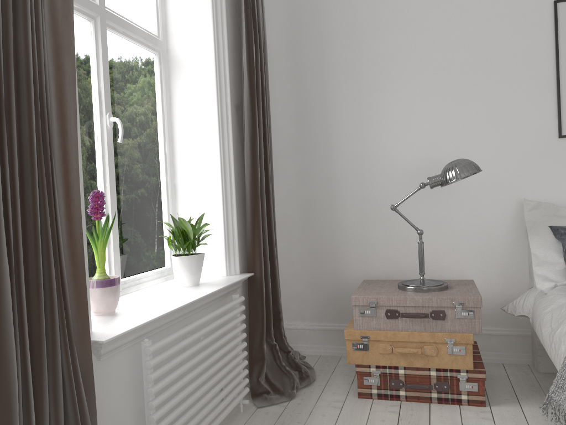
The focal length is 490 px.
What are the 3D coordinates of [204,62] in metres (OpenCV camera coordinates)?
(-0.43, -0.81, 2.67)

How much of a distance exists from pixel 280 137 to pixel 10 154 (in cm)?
233

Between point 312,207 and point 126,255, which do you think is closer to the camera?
point 126,255

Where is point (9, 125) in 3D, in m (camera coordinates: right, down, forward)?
(-0.68, -0.22, 1.22)

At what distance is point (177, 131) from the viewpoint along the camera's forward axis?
8.97ft

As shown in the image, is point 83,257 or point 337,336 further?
point 337,336

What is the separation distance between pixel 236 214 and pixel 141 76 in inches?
35.0

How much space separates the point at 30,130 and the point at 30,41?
0.77 ft

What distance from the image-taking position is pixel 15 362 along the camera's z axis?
1.17 metres

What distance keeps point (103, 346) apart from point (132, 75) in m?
1.47

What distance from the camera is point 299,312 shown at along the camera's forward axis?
11.3ft

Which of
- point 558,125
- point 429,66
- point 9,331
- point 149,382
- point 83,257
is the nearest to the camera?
point 9,331

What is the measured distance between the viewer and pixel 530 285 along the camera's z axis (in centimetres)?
296

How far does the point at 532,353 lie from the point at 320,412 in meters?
1.44

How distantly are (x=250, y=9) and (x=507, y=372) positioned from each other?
2577 mm

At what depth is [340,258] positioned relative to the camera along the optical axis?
3.34 meters

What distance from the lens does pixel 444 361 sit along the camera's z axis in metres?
2.48

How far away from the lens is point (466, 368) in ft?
8.04

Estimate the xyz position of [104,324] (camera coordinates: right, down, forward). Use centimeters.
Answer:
(-62, 39, 171)

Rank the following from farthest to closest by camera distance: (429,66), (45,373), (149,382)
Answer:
1. (429,66)
2. (149,382)
3. (45,373)

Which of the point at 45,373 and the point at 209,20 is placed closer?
the point at 45,373

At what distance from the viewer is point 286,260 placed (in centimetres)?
345

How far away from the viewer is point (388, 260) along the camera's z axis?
324 cm
